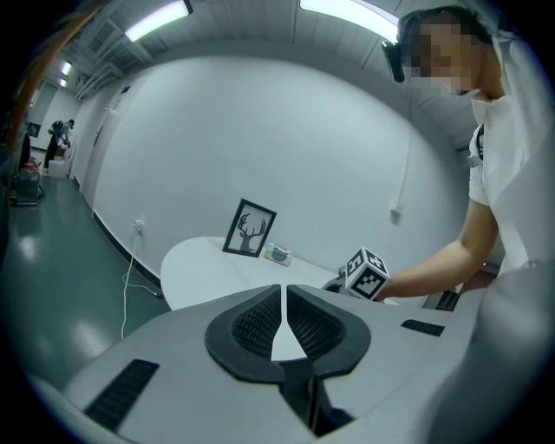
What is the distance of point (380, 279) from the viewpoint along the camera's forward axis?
0.198 meters

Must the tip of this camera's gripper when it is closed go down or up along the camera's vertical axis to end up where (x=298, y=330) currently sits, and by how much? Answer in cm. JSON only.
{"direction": "down", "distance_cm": 3.2}

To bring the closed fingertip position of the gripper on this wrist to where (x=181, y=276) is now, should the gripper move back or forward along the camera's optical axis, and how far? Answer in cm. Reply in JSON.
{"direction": "forward", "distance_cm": 12.5}

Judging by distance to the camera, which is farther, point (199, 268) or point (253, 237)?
point (253, 237)

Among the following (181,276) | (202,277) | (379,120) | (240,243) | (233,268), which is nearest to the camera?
(181,276)

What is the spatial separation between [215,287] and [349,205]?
79.0 cm

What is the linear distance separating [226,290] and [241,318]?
25.9 cm

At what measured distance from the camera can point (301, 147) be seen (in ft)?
2.410

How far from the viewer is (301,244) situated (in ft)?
2.502

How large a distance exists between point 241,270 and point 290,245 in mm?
421

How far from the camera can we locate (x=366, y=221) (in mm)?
759

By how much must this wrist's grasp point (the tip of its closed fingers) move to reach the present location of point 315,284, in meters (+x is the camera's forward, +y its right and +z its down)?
(0.401, 0.135, 0.211)

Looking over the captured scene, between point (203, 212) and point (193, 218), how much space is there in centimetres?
8.6

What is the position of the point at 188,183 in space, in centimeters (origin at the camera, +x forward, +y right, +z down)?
(74.5, -61.1, -25.0)

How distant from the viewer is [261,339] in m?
0.072

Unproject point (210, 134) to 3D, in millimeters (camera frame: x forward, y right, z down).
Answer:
(729, -479, -585)

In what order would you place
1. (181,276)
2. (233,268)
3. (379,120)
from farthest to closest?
(379,120) → (233,268) → (181,276)

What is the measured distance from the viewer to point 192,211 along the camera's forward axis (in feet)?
2.472

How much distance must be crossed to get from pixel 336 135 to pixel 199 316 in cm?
99.7

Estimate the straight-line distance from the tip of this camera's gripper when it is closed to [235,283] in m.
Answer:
0.263

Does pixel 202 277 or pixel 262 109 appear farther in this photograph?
pixel 262 109

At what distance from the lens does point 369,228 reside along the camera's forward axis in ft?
2.501

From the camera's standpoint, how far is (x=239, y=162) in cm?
73.9

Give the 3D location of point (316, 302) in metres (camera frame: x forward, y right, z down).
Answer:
(0.074, 0.023, 0.052)

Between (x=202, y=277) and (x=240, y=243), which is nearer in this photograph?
(x=202, y=277)

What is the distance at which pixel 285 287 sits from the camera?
0.402m

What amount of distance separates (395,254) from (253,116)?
139.5 centimetres
